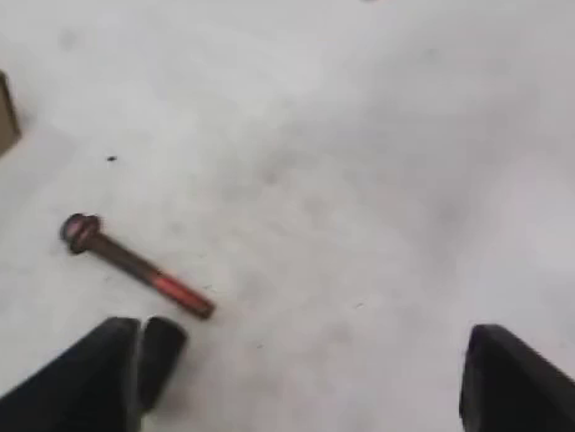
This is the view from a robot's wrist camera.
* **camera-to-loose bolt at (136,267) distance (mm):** 267
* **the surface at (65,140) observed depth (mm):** 317
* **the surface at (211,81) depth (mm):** 358
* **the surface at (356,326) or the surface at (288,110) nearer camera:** surface at (356,326)
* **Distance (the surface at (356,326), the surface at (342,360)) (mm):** 17
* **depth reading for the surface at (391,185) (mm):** 325
